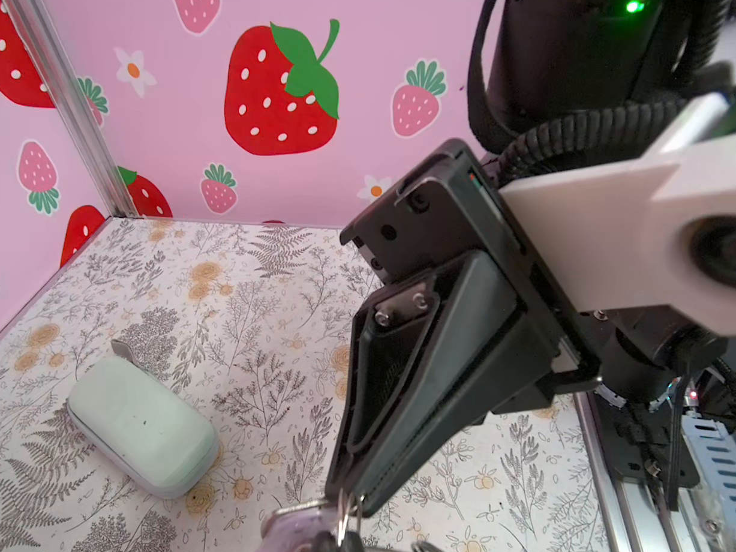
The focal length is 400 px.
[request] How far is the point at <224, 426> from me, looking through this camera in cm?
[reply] 40.1 centimetres
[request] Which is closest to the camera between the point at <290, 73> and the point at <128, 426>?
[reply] the point at <128, 426>
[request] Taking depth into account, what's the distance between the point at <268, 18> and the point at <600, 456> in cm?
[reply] 60.9 centimetres
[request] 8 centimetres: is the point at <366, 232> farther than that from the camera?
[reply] yes
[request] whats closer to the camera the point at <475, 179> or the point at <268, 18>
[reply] the point at <475, 179>
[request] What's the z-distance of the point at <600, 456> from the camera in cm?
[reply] 38.1 centimetres
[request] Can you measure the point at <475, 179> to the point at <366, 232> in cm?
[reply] 4.5 centimetres
